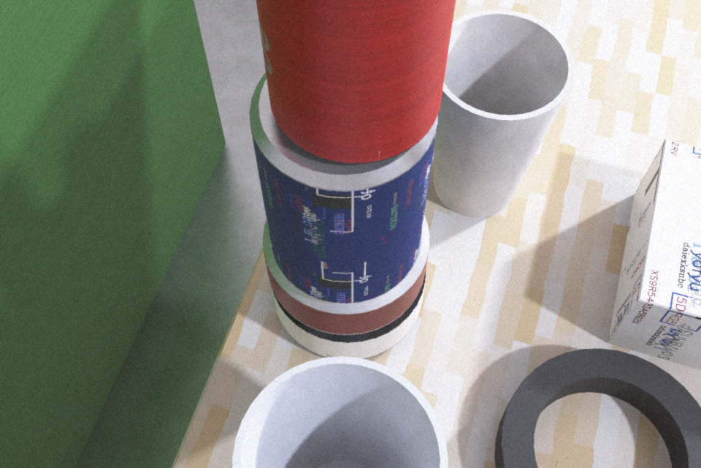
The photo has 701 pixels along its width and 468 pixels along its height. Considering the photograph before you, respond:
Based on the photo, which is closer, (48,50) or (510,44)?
(510,44)

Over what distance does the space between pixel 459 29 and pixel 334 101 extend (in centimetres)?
18.6

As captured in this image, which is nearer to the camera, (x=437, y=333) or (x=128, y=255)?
(x=437, y=333)

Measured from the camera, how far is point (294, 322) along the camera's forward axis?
0.443 meters

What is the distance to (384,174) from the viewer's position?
313mm

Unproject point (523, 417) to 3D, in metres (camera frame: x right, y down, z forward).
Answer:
(0.087, 0.093, 0.425)

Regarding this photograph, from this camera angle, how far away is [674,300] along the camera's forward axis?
1.376ft

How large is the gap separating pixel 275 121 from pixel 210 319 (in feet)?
3.239

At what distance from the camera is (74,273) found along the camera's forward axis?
3.304 feet

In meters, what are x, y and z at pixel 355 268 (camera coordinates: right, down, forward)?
(0.002, 0.015, 0.369)

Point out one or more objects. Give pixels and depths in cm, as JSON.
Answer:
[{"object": "cup", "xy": [499, 82], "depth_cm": 48.0}]

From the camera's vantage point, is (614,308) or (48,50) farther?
(48,50)

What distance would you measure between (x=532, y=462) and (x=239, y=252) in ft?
3.133

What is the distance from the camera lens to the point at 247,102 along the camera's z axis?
4.829ft

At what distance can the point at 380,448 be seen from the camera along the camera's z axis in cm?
40.4

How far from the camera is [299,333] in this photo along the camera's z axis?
45.1cm

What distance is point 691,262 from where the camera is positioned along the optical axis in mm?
430

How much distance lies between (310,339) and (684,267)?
196mm
